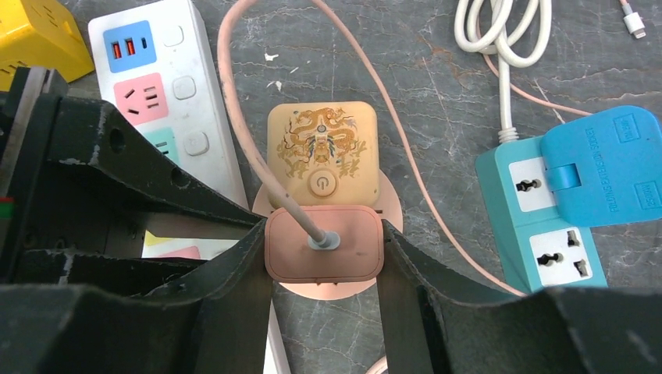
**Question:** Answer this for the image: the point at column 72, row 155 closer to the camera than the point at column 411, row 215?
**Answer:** yes

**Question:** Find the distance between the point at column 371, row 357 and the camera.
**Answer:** 23.6 centimeters

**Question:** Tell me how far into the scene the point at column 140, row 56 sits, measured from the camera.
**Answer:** 23.7 centimeters

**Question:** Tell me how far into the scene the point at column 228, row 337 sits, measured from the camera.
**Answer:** 7.7 centimeters

